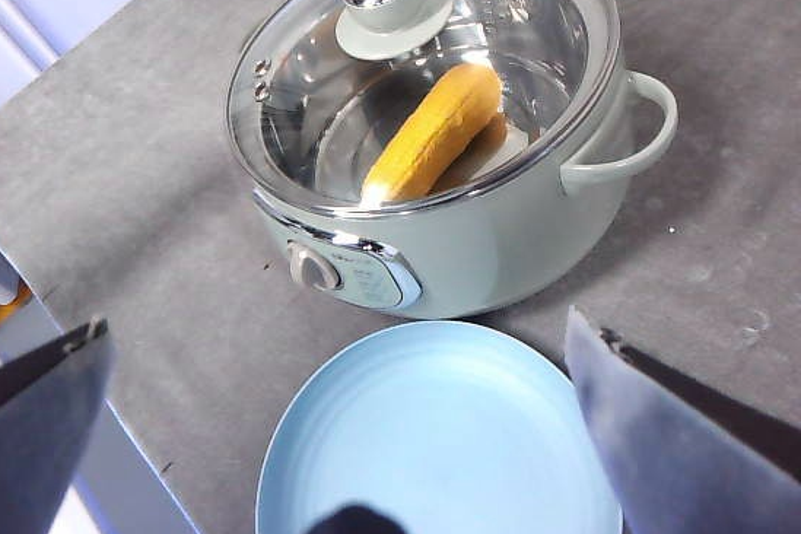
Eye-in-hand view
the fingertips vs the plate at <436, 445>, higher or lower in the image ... higher
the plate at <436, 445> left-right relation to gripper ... right
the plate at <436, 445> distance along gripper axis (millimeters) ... 192
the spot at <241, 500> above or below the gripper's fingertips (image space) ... below
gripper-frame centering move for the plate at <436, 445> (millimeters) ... 53 right, 194 down
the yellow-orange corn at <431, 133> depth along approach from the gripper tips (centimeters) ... 29.3
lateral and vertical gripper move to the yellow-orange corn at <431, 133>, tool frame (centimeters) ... 5.5 right, 3.4 down
